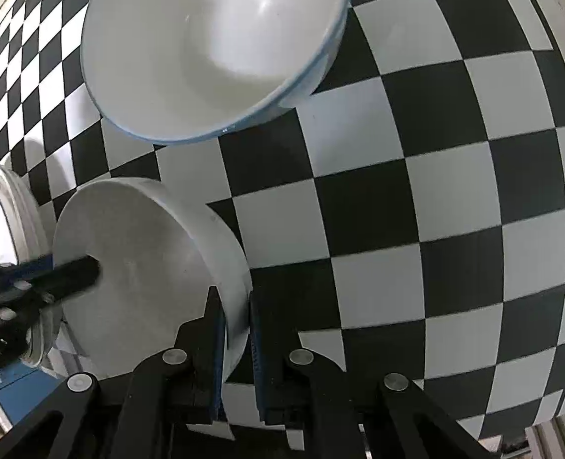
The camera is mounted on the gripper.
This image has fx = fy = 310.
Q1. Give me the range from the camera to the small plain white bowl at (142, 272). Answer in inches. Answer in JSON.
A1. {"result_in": 6.2}

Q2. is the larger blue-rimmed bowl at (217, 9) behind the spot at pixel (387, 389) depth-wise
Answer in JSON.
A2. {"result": true}

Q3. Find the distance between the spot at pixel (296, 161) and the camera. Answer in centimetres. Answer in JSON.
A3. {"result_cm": 14.2}

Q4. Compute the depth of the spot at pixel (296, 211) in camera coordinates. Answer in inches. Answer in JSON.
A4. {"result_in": 5.8}

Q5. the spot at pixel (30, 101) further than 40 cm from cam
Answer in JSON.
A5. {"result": false}

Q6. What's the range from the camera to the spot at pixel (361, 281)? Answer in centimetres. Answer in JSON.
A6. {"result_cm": 14.3}

